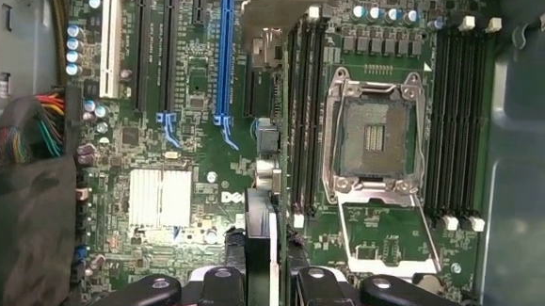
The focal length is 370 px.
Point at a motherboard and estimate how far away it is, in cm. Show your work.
Position in the image: (180, 99)
Endpoints: (84, 113), (488, 118)
Size in the image = √((488 - 84)² + (118 - 113)²) = 404 px
Real size ≈ 30.3 cm
Distance = focal length × real size / size in the image = 370 × 30.3 / 404 = 27.8 cm
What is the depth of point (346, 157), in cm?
27.9
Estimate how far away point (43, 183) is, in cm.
20.7
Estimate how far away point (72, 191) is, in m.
0.244
